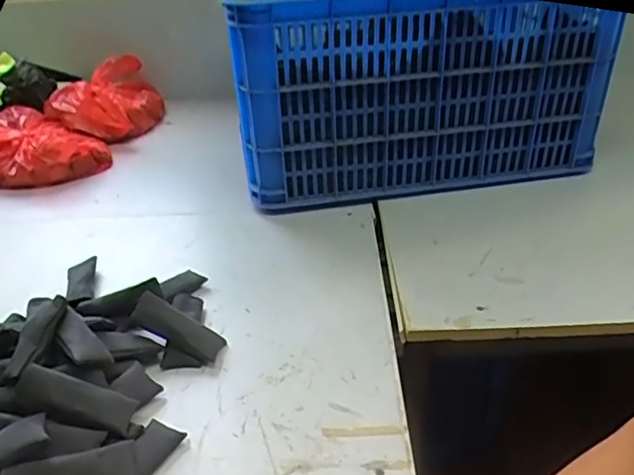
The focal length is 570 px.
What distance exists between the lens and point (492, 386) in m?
0.950

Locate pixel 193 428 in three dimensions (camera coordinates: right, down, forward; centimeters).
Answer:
(-12.1, 18.7, 55.9)

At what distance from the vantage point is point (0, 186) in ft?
3.308

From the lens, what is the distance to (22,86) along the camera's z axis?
116.9 cm

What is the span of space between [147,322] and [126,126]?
0.628 m

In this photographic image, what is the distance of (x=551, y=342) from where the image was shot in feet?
2.235

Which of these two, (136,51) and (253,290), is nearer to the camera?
(253,290)

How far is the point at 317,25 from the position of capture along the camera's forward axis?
74.7 cm

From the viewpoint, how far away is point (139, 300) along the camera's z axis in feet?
2.079

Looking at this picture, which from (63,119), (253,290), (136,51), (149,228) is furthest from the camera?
(136,51)

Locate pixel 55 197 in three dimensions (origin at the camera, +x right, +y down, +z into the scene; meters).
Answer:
(-0.452, -0.069, 0.992)

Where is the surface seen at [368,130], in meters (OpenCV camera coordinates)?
(0.075, -0.156, 0.838)

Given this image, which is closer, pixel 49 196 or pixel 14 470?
pixel 14 470

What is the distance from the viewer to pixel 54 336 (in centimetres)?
58.2

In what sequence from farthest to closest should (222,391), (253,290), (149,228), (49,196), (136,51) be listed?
(136,51) > (49,196) > (149,228) > (253,290) > (222,391)

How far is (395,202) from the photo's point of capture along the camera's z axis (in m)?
0.899

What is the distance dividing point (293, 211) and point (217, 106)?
0.487 m

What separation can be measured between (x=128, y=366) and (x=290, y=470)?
209 millimetres

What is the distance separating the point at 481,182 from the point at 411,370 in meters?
0.324

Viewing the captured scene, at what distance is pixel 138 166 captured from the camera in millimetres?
1072

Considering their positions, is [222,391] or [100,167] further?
[100,167]

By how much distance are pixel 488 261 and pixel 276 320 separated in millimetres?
292

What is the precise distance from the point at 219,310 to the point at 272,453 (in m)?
0.225
